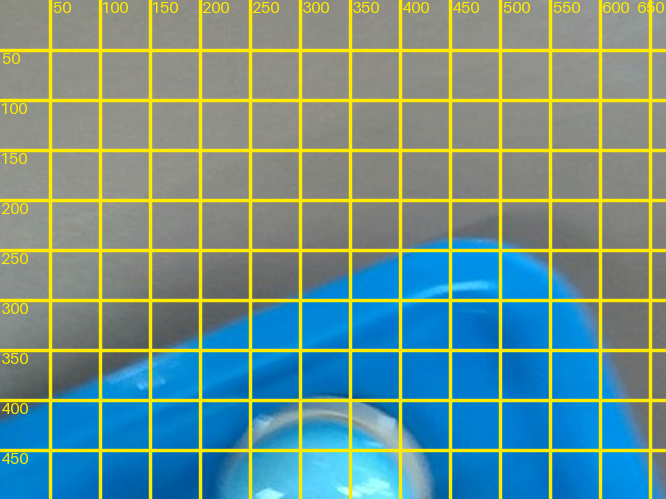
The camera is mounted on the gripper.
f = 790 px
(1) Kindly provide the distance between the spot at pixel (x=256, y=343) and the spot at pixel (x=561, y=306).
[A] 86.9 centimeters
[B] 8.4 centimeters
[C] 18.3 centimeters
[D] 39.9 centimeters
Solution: B
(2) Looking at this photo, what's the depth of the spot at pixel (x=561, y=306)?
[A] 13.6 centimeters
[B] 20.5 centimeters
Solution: B
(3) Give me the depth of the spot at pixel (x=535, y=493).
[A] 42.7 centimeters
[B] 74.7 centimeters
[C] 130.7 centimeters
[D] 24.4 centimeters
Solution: D
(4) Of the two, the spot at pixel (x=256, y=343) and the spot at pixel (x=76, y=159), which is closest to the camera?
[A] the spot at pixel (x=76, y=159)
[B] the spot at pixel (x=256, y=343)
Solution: B
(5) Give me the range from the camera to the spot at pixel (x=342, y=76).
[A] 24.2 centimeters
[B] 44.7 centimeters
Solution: A
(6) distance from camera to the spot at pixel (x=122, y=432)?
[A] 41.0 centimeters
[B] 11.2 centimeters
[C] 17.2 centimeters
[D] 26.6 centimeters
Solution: D
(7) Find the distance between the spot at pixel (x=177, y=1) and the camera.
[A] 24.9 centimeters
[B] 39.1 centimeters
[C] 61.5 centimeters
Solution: A
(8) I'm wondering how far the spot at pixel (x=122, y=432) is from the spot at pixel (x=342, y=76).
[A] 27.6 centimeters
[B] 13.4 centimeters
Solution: B
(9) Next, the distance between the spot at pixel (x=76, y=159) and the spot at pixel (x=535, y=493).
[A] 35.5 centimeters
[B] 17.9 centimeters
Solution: B
